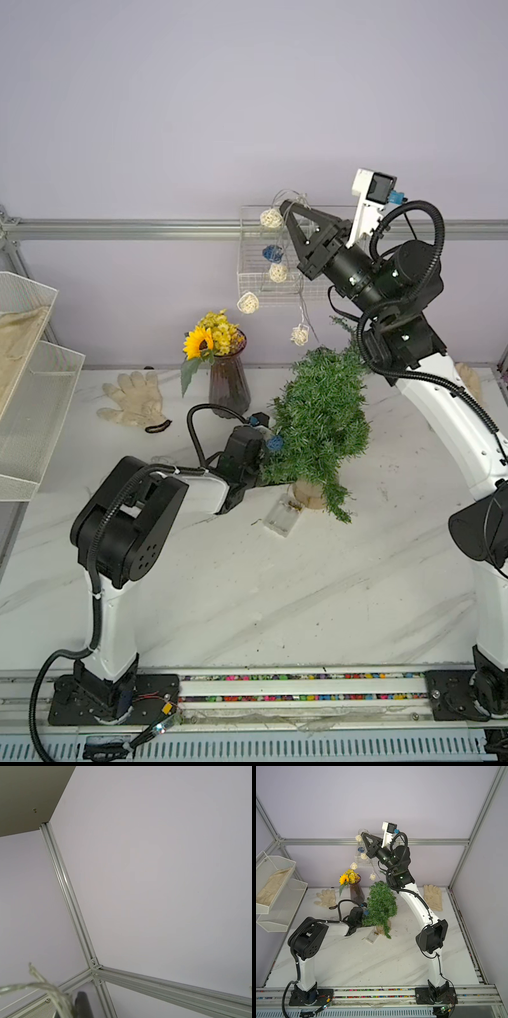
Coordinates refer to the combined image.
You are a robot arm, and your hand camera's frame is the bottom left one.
**Question:** How much distance separates the camera from pixel (x=132, y=995)? Roughly is fine.
**Answer:** 595 mm or so.

**Question:** If I'm looking through this camera, how far away is pixel (x=245, y=823)? Roughly is fine.
**Answer:** 299 mm from the camera.

**Question:** is pixel (x=197, y=845) nearer to camera compared to pixel (x=72, y=860)
**Answer:** Yes.

